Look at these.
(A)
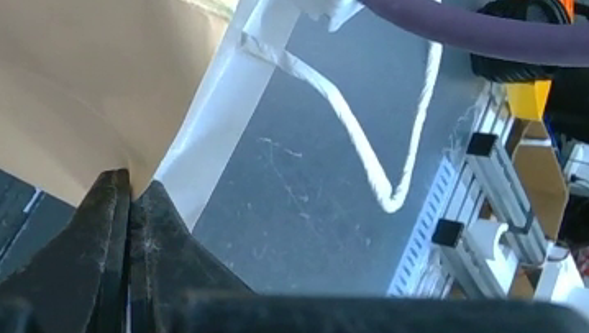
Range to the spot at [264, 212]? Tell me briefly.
Estimated at 56.2 cm.
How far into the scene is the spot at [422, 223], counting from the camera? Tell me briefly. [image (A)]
77.2 cm or so.
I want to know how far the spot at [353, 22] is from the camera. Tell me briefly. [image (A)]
Maybe 63.0 cm.
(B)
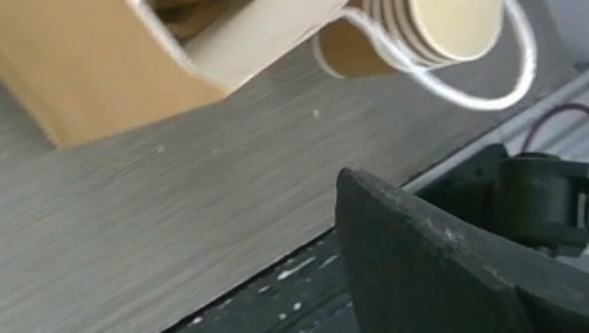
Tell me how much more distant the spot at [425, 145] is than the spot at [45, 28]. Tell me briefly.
by 36.0 cm
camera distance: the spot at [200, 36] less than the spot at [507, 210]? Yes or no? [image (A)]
yes
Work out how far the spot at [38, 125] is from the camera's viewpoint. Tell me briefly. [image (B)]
Close to 51.2 cm.
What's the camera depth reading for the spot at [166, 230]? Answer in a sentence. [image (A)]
The camera is 10.3 cm from the spot at [166, 230].
